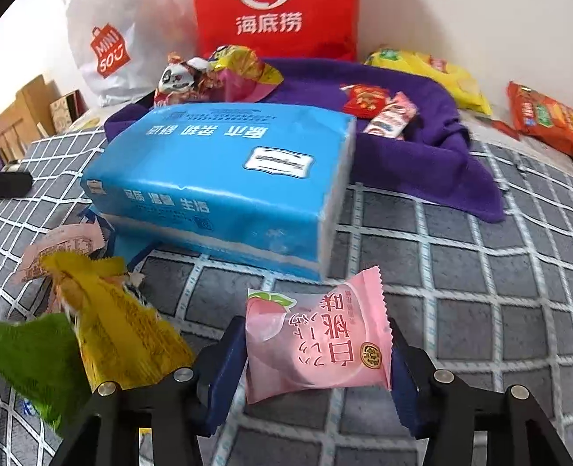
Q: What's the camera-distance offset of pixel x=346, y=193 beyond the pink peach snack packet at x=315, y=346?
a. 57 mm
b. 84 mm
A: b
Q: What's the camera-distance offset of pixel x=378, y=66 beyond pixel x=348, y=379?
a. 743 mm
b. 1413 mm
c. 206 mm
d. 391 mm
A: c
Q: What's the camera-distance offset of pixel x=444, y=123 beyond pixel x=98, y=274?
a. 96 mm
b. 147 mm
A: a
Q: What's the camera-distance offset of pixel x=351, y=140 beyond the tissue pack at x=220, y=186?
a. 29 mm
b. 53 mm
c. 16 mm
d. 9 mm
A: a
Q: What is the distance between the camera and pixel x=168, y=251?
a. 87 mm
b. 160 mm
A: b
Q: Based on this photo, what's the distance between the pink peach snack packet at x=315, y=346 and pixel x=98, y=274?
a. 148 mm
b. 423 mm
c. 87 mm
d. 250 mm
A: c
